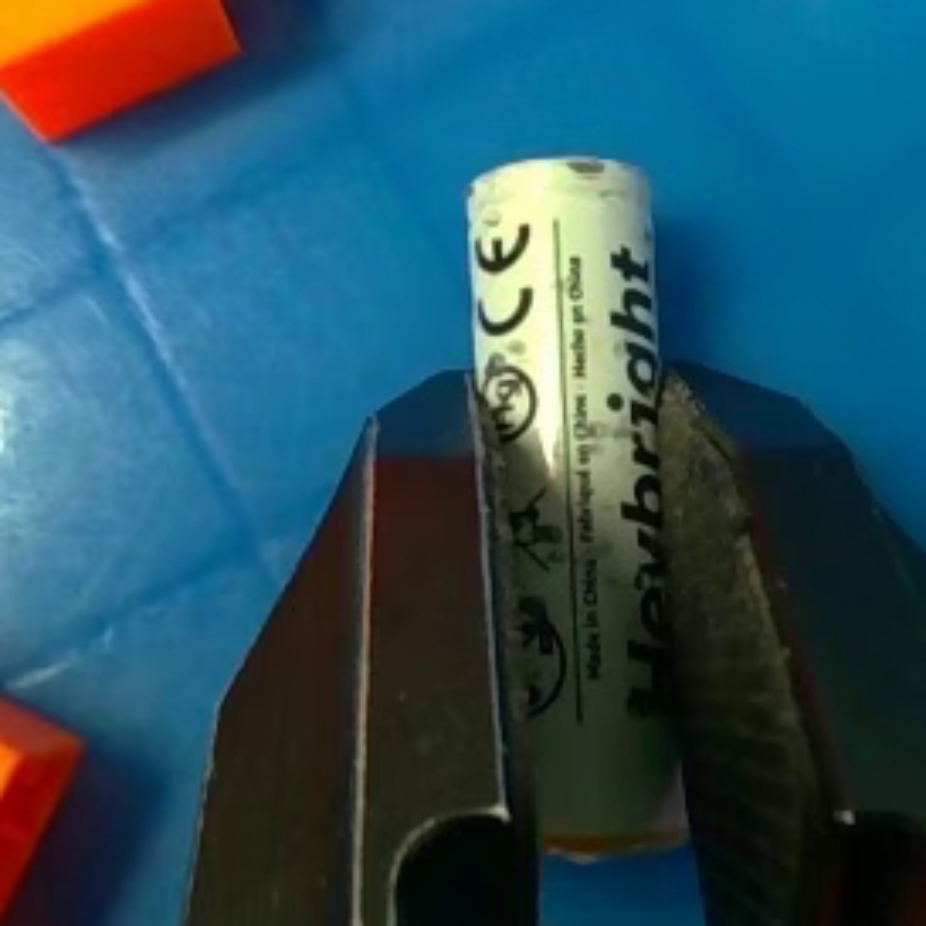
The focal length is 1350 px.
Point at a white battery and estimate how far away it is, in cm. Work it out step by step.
Pixel: (564, 273)
Edge pixels: (557, 159), (588, 854)
Size in pixels = √((588 - 557)² + (854 - 159)²) = 696 px
Actual size ≈ 4.8 cm
Distance = focal length · actual size / size in pixels = 1350 · 4.8 / 696 = 9.3 cm
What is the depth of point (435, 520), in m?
0.078
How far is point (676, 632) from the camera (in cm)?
8.9
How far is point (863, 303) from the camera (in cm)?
11.0
